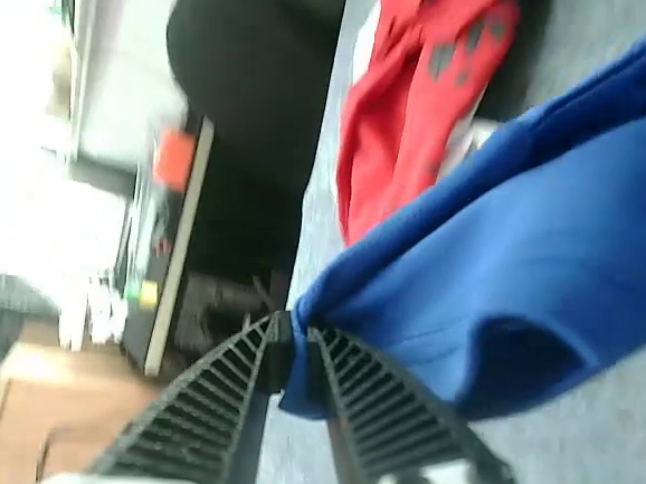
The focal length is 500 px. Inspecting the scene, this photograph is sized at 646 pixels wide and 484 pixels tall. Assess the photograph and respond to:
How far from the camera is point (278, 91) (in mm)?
679

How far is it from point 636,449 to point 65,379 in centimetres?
128.4

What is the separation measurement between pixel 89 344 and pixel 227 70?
1068mm

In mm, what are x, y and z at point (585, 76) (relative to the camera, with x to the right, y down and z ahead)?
(124, -78, 238)

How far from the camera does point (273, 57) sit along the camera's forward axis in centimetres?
62.2

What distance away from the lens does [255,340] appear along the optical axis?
0.402 feet

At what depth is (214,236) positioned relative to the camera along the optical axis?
110.3 centimetres

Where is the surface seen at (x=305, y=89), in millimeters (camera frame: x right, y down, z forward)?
(-22, -196, 649)

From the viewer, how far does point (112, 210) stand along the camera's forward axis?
1.896 m

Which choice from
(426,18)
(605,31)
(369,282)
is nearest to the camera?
(369,282)

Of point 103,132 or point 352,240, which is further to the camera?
point 103,132

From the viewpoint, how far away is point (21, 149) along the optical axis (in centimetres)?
174.5

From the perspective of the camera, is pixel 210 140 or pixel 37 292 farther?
pixel 37 292

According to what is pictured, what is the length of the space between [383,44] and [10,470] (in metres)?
1.254

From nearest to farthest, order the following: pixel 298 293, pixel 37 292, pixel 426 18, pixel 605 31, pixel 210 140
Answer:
pixel 605 31 → pixel 426 18 → pixel 298 293 → pixel 210 140 → pixel 37 292

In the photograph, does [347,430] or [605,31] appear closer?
[347,430]

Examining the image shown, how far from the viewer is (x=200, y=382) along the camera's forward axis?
4.00 inches

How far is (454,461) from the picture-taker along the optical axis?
81mm

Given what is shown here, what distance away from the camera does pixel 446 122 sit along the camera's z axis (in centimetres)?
25.8

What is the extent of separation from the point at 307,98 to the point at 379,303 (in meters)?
0.565

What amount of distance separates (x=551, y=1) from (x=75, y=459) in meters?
1.324

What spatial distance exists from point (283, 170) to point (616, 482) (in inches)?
30.02

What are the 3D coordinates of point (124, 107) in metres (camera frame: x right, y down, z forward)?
(-0.520, -0.352, 1.329)
